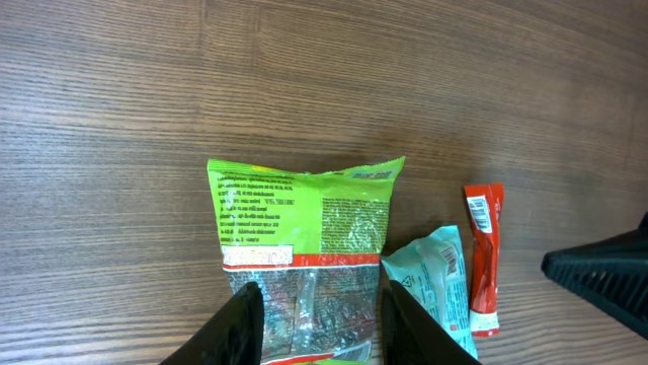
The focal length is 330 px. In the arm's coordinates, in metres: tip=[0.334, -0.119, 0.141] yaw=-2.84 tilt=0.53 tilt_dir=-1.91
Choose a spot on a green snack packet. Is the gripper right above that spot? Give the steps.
Green snack packet: pixel (302, 221)
Spot straight below the gripper: (259, 228)
Gap right in the picture ≈ 0.028 m
Gap up in the picture ≈ 0.004 m
Picture right, in the arm's axes = (cos(yaw), sin(yaw)) = (cos(-2.84), sin(-2.84)) = (-0.955, -0.297)
Picture up, in the arm's axes = (-sin(yaw), cos(yaw)) = (0.297, -0.955)
Move = gap right × picture right + gap up × picture up = 0.028 × (-0.955, -0.297) + 0.004 × (0.297, -0.955) = (-0.026, -0.012) m
New position = tip + move = (0.334, -0.119) + (-0.026, -0.012) = (0.308, -0.131) m
Length of the move = √((-0.026)² + (-0.012)²) = 0.029 m
Lined up (within 0.02 m)? 0.029 ≥ 0.02, so no
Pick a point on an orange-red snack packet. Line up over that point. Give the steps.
Orange-red snack packet: pixel (484, 196)
Spot straight below the gripper: (259, 228)
Gap right in the picture ≈ 0.196 m
Gap up in the picture ≈ 0.017 m
Picture right, in the arm's axes = (cos(yaw), sin(yaw)) = (cos(-2.84), sin(-2.84)) = (-0.955, -0.297)
Picture up, in the arm's axes = (-sin(yaw), cos(yaw)) = (0.297, -0.955)
Move = gap right × picture right + gap up × picture up = 0.196 × (-0.955, -0.297) + 0.017 × (0.297, -0.955) = (-0.182, -0.074) m
New position = tip + move = (0.334, -0.119) + (-0.182, -0.074) = (0.152, -0.193) m
Length of the move = √((-0.182)² + (-0.074)²) = 0.196 m
Already lined up (within 0.02 m)? 0.196 ≥ 0.02, so no
